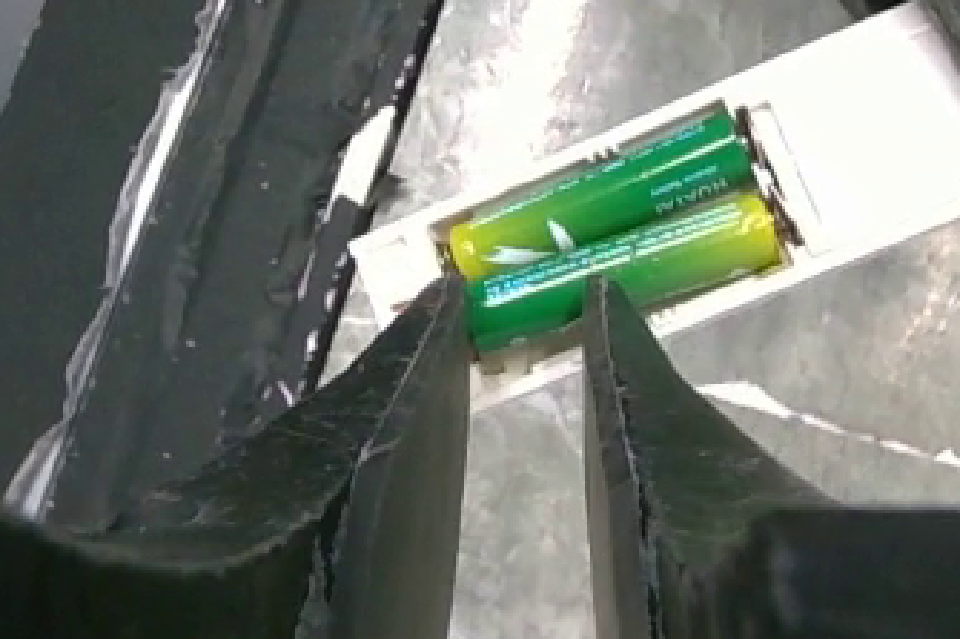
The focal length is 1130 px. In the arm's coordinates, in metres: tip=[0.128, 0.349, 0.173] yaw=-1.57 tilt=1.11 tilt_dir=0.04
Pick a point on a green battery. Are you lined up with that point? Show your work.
Green battery: at (694, 164)
Going straight down, the gripper lands at: (524, 311)
Gap right in the image ≈ 0.022 m
Gap up in the image ≈ 0.018 m
Image right, in the arm's axes = (cos(yaw), sin(yaw)) = (cos(-1.57), sin(-1.57)) = (0.001, -1.000)
Image up, in the arm's axes = (-sin(yaw), cos(yaw)) = (1.000, 0.001)
Move = gap right × image right + gap up × image up = 0.022 × (0.001, -1.000) + 0.018 × (1.000, 0.001) = (0.018, -0.022) m
Target = tip + move = (0.128, 0.349) + (0.018, -0.022) = (0.146, 0.327) m
Length of the move = √(0.018² + (-0.022)²) = 0.028 m
Lined up (within 0.02 m)? 0.028 ≥ 0.02, so no
